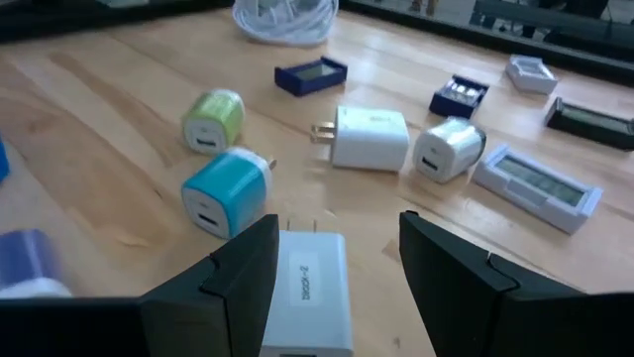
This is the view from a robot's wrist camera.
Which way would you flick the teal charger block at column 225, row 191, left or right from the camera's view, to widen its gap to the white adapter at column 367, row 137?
left

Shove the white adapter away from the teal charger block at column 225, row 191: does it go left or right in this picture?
right

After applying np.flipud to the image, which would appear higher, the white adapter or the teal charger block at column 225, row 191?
the teal charger block

